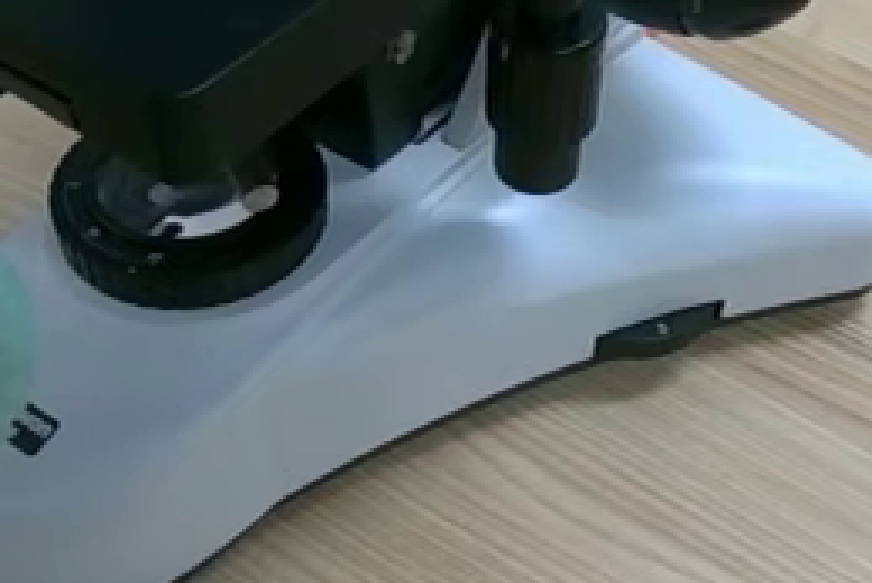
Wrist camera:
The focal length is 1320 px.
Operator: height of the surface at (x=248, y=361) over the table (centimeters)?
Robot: 6.8cm
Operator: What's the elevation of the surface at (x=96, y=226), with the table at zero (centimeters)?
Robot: 8.8cm
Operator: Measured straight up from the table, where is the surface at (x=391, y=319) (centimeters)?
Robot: 6.0cm
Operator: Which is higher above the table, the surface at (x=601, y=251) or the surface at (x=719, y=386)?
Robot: The surface at (x=601, y=251)
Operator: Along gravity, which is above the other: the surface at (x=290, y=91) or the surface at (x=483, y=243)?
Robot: The surface at (x=290, y=91)
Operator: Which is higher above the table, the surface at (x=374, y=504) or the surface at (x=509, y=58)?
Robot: The surface at (x=509, y=58)
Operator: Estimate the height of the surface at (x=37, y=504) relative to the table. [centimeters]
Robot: 5.0cm
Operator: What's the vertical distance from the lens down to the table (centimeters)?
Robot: 31.4cm
